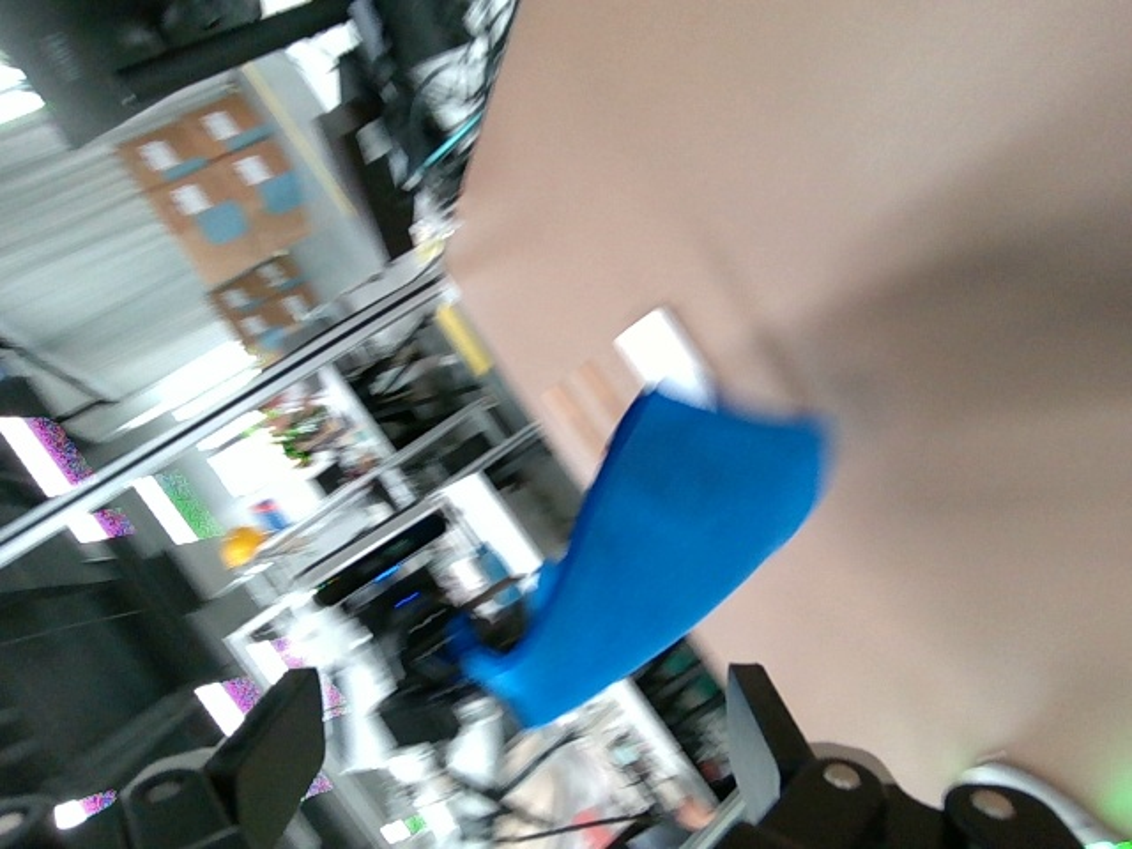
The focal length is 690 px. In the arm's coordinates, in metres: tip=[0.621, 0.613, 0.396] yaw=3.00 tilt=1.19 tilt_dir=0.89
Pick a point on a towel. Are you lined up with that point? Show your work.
Towel: pixel (680, 529)
Going straight down, the gripper lands: right of the image
Gap right in the image ~ -0.038 m
Gap up in the image ~ -0.167 m
Image right, in the arm's axes = (cos(yaw), sin(yaw)) = (cos(3.00), sin(3.00)) = (-0.990, 0.141)
Image up, in the arm's axes = (-sin(yaw), cos(yaw)) = (-0.141, -0.990)
Move = gap right * image right + gap up * image up = -0.038 * (-0.990, 0.141) + (-0.167) * (-0.141, -0.990) = (0.061, 0.160) m
Target = tip + move = (0.621, 0.613) + (0.061, 0.160) = (0.682, 0.773) m
Length of the move = sqrt(0.061**2 + 0.160**2) = 0.171 m
Lined up (within 0.02 m)? 0.171 >= 0.02, so no
